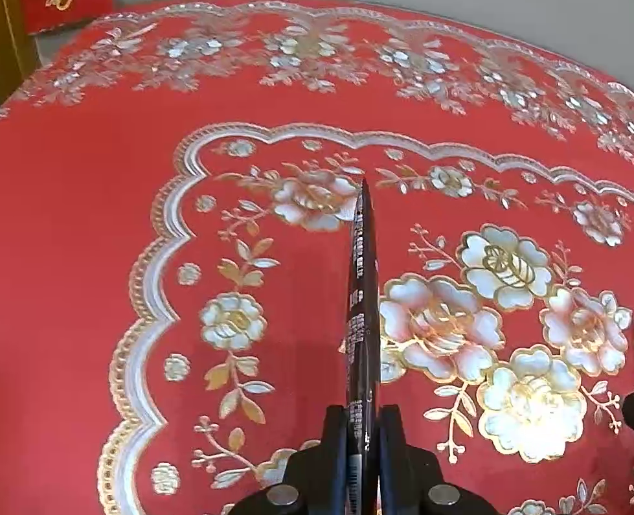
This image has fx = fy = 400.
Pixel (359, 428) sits 9.3 centimeters from the camera.
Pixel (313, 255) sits 19.1 centimeters from the camera.
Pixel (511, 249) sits 20.8 centimeters from the camera.
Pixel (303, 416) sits 14.5 centimeters from the camera.
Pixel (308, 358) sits 16.0 centimeters from the camera.
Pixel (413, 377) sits 15.8 centimeters from the camera.
